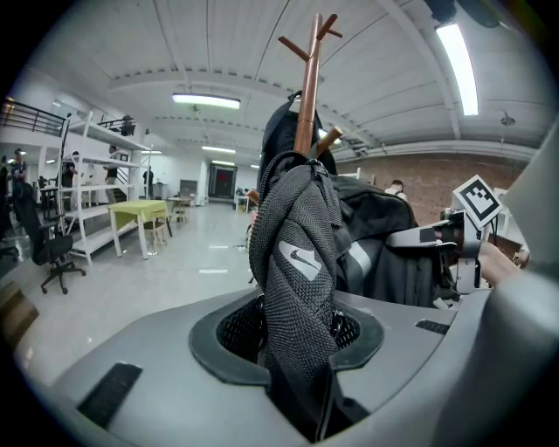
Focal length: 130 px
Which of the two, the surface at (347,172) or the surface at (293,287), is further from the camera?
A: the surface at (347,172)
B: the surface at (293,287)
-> A
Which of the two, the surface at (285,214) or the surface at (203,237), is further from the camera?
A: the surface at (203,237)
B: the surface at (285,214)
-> A
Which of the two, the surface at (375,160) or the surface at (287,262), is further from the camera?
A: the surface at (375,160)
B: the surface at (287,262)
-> A
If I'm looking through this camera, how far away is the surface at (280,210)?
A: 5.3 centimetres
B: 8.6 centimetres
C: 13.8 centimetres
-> B
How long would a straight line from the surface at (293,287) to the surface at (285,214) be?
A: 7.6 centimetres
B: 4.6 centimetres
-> B
